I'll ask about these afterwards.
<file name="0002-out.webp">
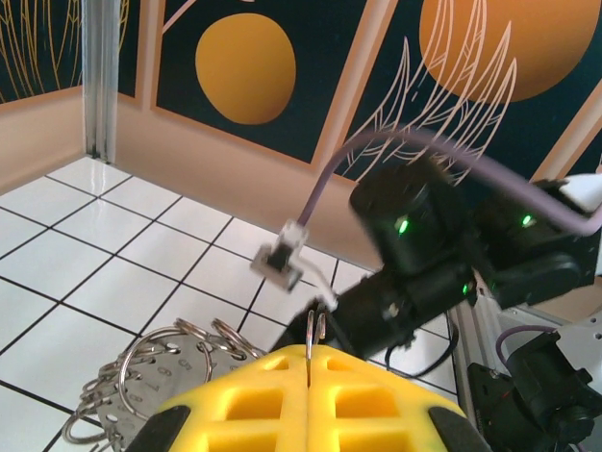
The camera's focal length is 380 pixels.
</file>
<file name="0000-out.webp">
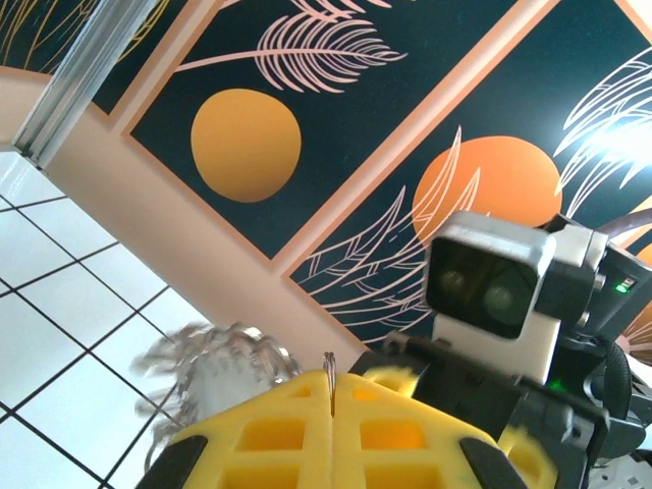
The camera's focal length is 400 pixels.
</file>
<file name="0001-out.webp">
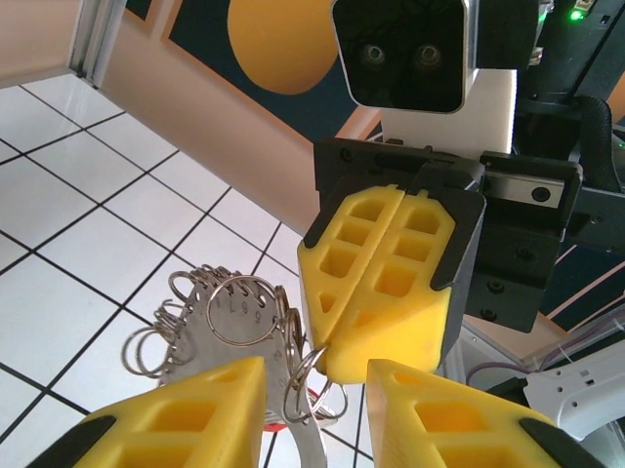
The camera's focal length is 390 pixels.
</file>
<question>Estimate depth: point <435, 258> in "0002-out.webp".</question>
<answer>Approximately 26.7 cm.</answer>
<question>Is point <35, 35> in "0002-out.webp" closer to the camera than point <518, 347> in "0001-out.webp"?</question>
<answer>Yes.</answer>
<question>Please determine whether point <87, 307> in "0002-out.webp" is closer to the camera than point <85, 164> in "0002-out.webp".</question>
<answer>Yes.</answer>
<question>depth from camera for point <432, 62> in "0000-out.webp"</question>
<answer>Approximately 58.1 cm.</answer>
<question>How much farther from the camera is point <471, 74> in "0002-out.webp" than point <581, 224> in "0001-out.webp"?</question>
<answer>36.2 cm.</answer>
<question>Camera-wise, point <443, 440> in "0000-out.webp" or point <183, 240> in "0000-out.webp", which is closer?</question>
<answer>Point <443, 440> in "0000-out.webp".</answer>
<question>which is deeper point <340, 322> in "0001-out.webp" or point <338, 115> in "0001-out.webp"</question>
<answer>Point <338, 115> in "0001-out.webp".</answer>
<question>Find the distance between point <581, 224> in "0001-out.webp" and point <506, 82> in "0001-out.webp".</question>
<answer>Approximately 12.2 cm.</answer>
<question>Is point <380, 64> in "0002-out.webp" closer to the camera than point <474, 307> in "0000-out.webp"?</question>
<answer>No.</answer>
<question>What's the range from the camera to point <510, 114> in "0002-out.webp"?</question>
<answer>Approximately 58.4 cm.</answer>
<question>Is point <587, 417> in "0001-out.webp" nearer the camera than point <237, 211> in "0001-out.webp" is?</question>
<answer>Yes.</answer>
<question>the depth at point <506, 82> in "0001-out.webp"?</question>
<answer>Approximately 12.7 cm.</answer>
